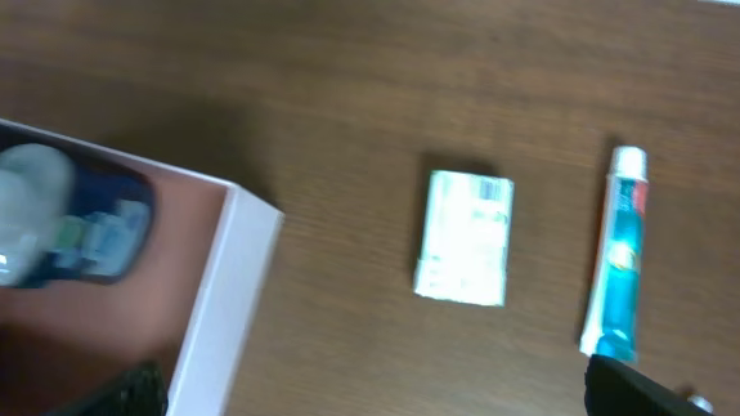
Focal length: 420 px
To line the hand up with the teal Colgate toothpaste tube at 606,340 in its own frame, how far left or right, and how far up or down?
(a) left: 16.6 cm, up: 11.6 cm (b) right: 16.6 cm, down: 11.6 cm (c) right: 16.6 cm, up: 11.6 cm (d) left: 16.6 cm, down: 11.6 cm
b
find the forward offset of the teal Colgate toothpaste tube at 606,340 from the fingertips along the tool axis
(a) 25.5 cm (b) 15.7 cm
b
